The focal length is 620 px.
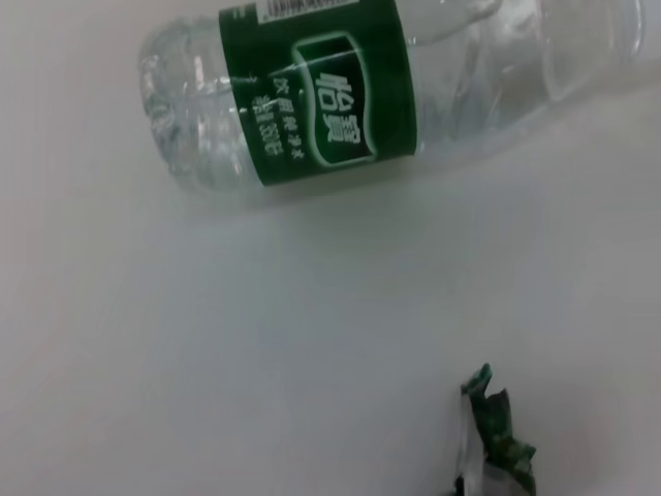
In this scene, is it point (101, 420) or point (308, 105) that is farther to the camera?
point (101, 420)

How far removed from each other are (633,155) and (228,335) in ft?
0.52

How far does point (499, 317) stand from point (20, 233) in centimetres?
18.0

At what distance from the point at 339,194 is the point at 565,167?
0.272ft

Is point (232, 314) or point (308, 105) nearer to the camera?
point (308, 105)

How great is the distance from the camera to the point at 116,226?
0.24 meters

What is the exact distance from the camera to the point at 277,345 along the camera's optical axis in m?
0.22

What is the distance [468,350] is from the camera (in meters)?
0.21

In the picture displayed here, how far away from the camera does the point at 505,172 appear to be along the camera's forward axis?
9.07 inches

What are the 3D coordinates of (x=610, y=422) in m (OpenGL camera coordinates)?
(0.086, -0.055, -0.200)

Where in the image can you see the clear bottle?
(311, 93)

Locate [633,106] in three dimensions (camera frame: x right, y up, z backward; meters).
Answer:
(0.110, 0.053, -0.235)

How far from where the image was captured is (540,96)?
0.20 metres

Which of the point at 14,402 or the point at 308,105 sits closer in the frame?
the point at 308,105

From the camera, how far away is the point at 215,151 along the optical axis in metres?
0.19

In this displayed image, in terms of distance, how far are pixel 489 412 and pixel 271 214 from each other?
0.338 feet

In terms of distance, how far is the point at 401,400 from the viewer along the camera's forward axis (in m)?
0.21

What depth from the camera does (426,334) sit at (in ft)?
0.70
